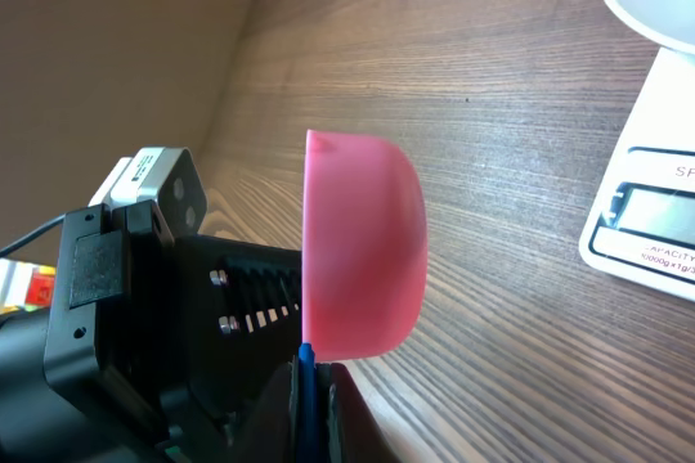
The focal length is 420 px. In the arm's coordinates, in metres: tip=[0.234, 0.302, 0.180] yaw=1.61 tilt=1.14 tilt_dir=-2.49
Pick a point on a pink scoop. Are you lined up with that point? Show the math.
Pink scoop: at (363, 217)
Spot straight below the gripper: (614, 398)
Gap right in the picture ≈ 0.008 m (measured parallel to the ground, though from here the point appears left of the landing spot)
Gap up in the picture ≈ 0.043 m
Picture right, in the arm's axes = (cos(yaw), sin(yaw)) = (cos(1.61), sin(1.61)) = (-0.039, 0.999)
Picture up, in the arm's axes = (-sin(yaw), cos(yaw)) = (-0.999, -0.039)
Move = gap right × picture right + gap up × picture up = 0.008 × (-0.039, 0.999) + 0.043 × (-0.999, -0.039) = (-0.043, 0.006) m
Goal = tip + move = (0.234, 0.302) + (-0.043, 0.006) = (0.191, 0.308) m
Distance to move = √((-0.043)² + 0.006²) = 0.043 m
Lined up (within 0.02 m)? 0.043 ≥ 0.02, so no
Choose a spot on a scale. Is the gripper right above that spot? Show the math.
Scale: at (655, 232)
Spot straight below the gripper: (614, 398)
Gap right in the picture ≈ 0.041 m
Gap up in the picture ≈ 0.070 m
Picture right, in the arm's axes = (cos(yaw), sin(yaw)) = (cos(1.61), sin(1.61)) = (-0.039, 0.999)
Picture up, in the arm's axes = (-sin(yaw), cos(yaw)) = (-0.999, -0.039)
Move = gap right × picture right + gap up × picture up = 0.041 × (-0.039, 0.999) + 0.070 × (-0.999, -0.039) = (-0.072, 0.038) m
Goal = tip + move = (0.234, 0.302) + (-0.072, 0.038) = (0.162, 0.340) m
Distance to move = √((-0.072)² + 0.038²) = 0.081 m
Lined up (within 0.02 m)? 0.081 ≥ 0.02, so no
